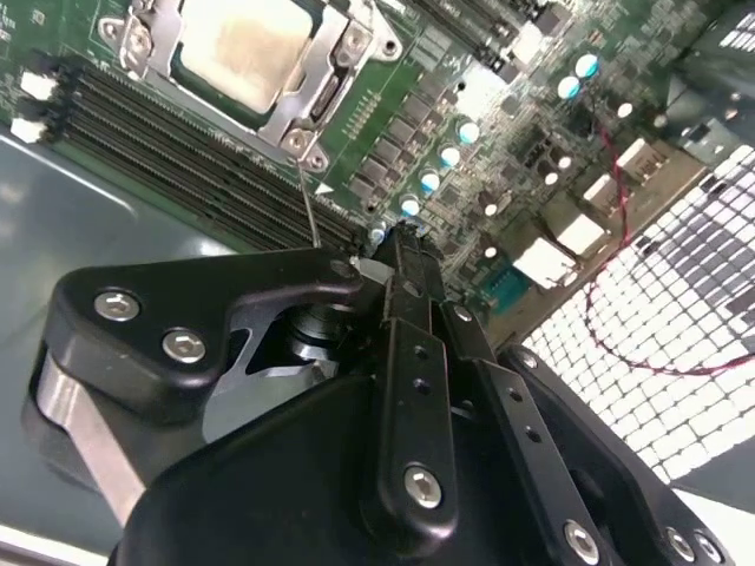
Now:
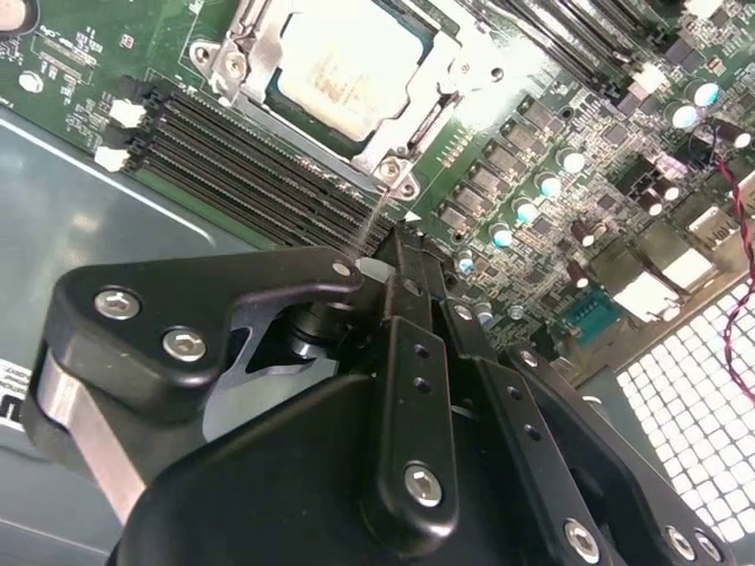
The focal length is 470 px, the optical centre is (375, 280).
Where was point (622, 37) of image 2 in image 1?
[503, 10]
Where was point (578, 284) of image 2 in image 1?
[486, 254]
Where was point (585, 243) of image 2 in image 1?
[488, 212]
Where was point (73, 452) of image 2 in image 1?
on the gripper
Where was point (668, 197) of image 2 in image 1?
[561, 166]
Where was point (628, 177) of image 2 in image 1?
[525, 147]
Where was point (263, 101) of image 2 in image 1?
[170, 75]
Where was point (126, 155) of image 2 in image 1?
[43, 127]
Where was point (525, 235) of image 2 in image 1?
[435, 206]
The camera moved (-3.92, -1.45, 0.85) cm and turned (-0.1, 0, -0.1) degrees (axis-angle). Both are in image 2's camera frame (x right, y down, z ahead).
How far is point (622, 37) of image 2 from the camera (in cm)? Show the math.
Match in image 1: (503, 10)
Lens distortion: small
Without the rotation = (503, 10) rotated by (0.1, 0, 0.1) degrees = (504, 9)
Shift in x = 504 − 622 = -118 px
Pixels from centre = 504 − 375 = 129 px
Depth = (focal length × move right − pixels from centre × move ahead) ÷ shift = (470 × (-3.92) − 129 × 0.85) ÷ (-118) = (-1842.4 − 109.65) ÷ (-118) = -1952.05 ÷ (-118) = 16.5 cm
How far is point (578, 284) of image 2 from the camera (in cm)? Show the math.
Match in image 1: (486, 254)
Lens distortion: small
Without the rotation = (486, 254) rotated by (0.1, 0, 0.1) degrees = (486, 253)
Shift in x = 486 − 578 = -92 px
Pixels from centre = 486 − 375 = 111 px
Depth = (focal length × move right − pixels from centre × move ahead) ÷ shift = (470 × (-3.92) − 111 × 0.85) ÷ (-92) = (-1842.4 − 94.35) ÷ (-92) = -1936.75 ÷ (-92) = 21.1 cm
